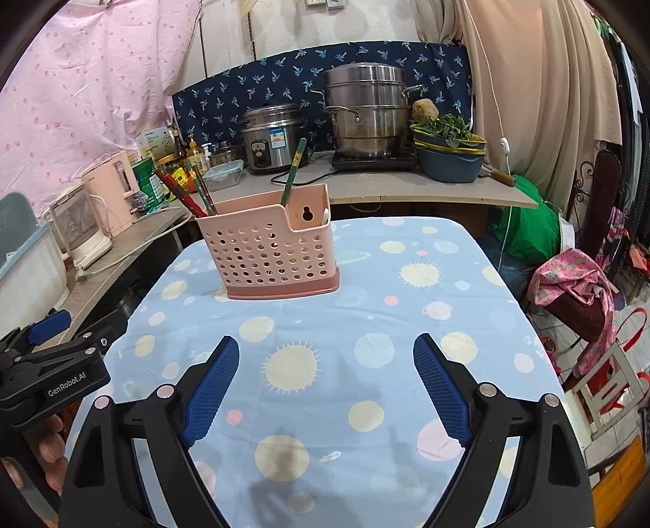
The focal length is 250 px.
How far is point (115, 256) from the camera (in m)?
0.462
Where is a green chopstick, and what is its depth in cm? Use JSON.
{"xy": [303, 141], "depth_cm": 29.5}
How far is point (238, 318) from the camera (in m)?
0.352
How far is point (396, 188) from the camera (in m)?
0.627
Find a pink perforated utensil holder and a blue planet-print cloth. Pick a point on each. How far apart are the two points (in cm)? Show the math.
Pink perforated utensil holder: pixel (269, 250), depth ≈ 33.2 cm
Blue planet-print cloth: pixel (328, 431), depth ≈ 20.9 cm
Difference in the image plane ≈ 20.0 cm
Depth difference = 33.2 - 20.9 = 12.3 cm
Distance = √(difference in the image plane² + depth difference²) = √(20.0² + 12.3²) = 23.5 cm
